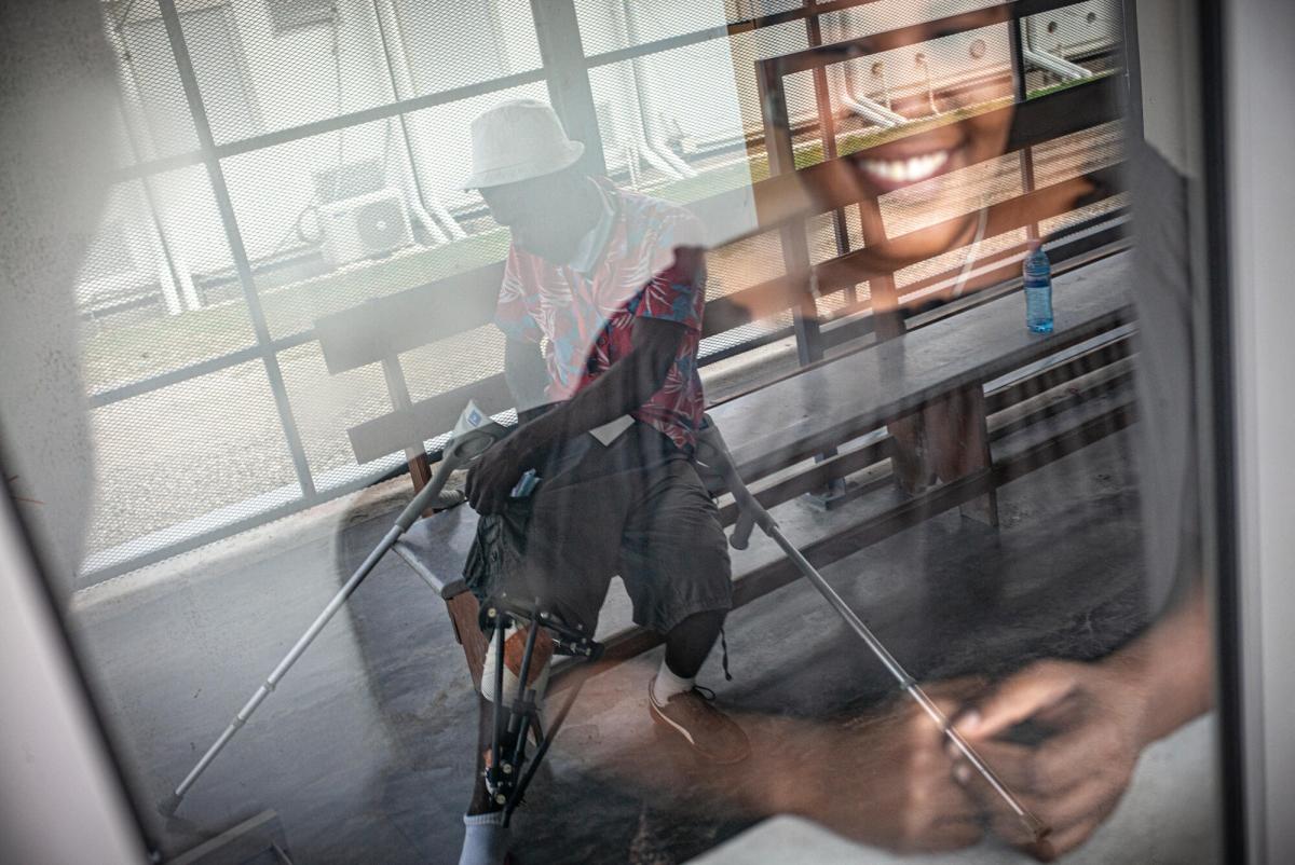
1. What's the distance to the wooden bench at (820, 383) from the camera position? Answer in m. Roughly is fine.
3.9
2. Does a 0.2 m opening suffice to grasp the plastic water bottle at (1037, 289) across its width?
yes
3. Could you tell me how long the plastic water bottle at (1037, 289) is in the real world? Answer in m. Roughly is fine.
0.2
